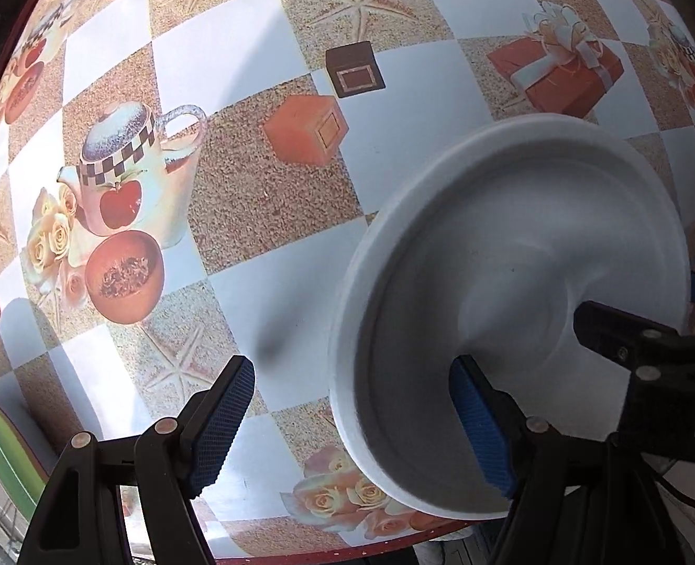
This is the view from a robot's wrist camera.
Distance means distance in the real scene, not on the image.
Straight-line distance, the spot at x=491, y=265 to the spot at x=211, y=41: 13.2 cm.
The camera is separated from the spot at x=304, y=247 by 10.5 cm.
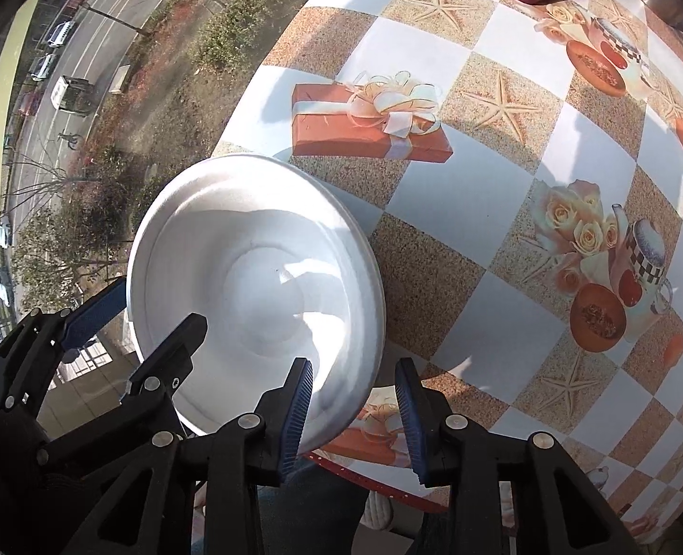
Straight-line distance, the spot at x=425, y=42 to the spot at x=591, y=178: 12.7 cm.
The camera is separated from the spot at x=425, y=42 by 13.1 cm.
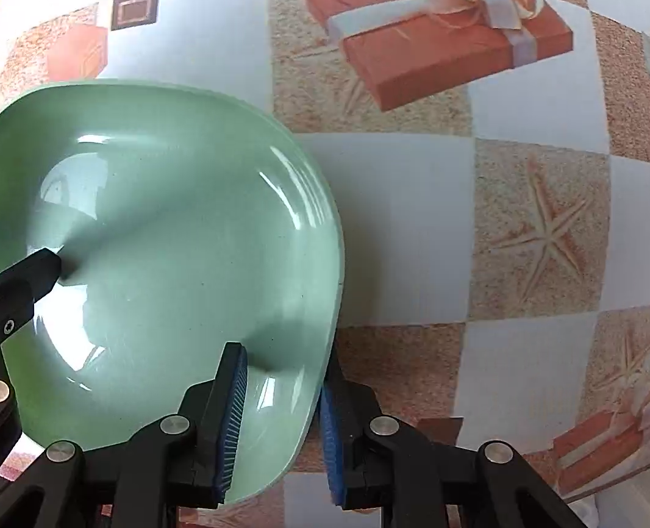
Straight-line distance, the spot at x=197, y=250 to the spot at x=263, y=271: 2.3 cm.
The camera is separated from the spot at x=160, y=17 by 10.4 cm.
